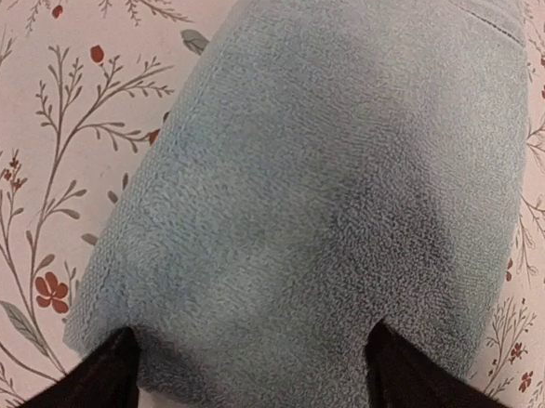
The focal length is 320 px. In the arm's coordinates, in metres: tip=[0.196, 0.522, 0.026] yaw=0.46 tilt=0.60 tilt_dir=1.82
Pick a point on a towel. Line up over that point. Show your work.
Towel: pixel (325, 190)
Going straight down, the gripper lands at: (249, 335)
Offset right in the picture ≈ 0.028 m
Offset up in the picture ≈ 0.051 m
Picture right, in the arm's axes = (cos(yaw), sin(yaw)) = (cos(0.46), sin(0.46)) = (0.896, 0.444)
Picture up, in the arm's axes = (-sin(yaw), cos(yaw)) = (-0.444, 0.896)
Move = offset right × picture right + offset up × picture up = 0.028 × (0.896, 0.444) + 0.051 × (-0.444, 0.896) = (0.002, 0.058) m
Goal = tip + move = (0.196, 0.522) + (0.002, 0.058) = (0.198, 0.580) m
Length of the move = √(0.002² + 0.058²) = 0.058 m
Already lined up (within 0.02 m)? 0.058 ≥ 0.02, so no
